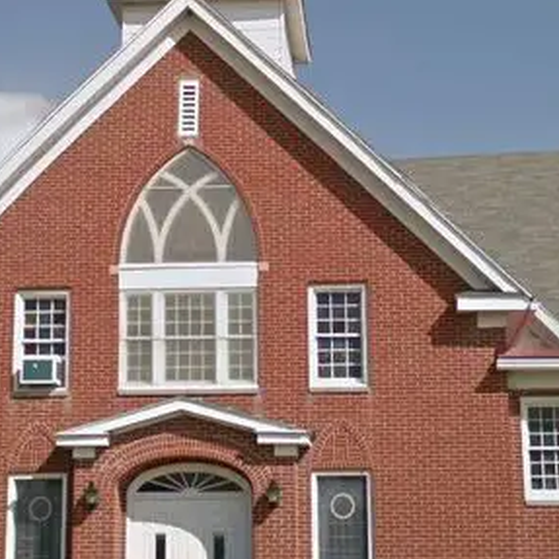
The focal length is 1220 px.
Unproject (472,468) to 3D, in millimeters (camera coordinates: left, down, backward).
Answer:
(-2805, 2744, -17610)

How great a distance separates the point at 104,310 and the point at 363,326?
3991 millimetres

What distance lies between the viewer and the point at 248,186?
18984 mm

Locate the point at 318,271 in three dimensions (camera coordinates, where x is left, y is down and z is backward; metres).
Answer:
(-0.60, -0.12, -18.58)

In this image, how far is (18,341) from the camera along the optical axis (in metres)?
19.0

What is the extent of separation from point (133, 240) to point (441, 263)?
4.80 metres

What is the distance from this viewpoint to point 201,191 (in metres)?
19.2

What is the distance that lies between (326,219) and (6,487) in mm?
6269

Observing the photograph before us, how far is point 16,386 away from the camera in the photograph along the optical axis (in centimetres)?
1885

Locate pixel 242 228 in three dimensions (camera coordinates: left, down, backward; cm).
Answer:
(57, -79, -1899)

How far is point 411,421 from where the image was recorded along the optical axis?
17.9m

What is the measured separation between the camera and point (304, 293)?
60.9 feet

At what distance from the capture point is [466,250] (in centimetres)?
1806

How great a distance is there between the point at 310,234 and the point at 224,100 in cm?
258

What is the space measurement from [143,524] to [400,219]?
19.6 feet

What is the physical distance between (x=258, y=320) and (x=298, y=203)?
1909 millimetres

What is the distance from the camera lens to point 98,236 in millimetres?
19129

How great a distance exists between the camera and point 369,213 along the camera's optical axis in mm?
18607
